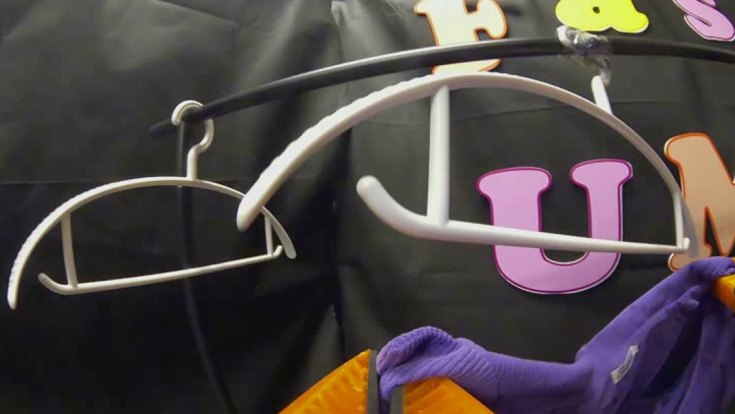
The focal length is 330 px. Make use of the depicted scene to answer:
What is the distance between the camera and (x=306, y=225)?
0.677 meters

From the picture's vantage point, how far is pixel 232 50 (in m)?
0.518

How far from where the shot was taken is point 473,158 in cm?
65.2

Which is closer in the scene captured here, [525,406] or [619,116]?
[525,406]

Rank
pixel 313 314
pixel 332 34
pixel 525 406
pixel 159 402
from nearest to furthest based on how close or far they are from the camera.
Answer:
pixel 525 406
pixel 159 402
pixel 313 314
pixel 332 34

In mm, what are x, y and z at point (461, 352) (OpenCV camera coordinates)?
(38, 70, 120)

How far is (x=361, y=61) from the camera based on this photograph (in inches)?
8.95

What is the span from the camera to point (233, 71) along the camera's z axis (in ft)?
1.703

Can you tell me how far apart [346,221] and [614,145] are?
2.045ft

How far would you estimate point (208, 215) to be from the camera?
475 mm

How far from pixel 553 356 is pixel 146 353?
733 mm

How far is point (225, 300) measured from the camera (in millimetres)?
501

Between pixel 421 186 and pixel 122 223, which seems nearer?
pixel 122 223

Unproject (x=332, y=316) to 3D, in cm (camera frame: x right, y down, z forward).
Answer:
(-8.5, 29.9, 73.8)

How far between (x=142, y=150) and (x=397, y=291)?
0.592 m

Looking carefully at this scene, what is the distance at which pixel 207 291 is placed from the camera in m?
0.474

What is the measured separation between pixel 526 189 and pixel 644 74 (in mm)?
390
